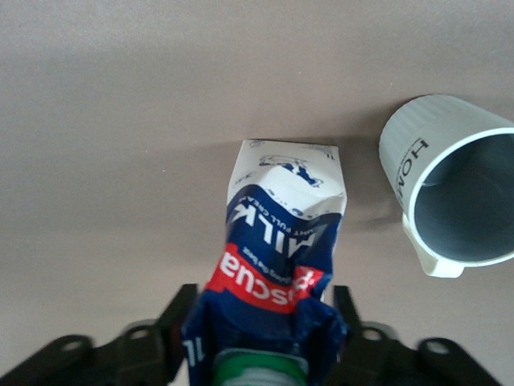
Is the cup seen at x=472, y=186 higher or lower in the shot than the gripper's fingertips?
higher
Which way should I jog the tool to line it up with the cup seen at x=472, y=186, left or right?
right
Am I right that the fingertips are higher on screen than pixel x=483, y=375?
yes
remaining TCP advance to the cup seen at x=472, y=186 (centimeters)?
8.4 cm
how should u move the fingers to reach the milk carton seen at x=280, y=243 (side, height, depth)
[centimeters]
right by 0.8 cm, then up by 3.9 cm, then back by 1.6 cm
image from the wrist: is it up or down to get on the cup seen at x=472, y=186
up
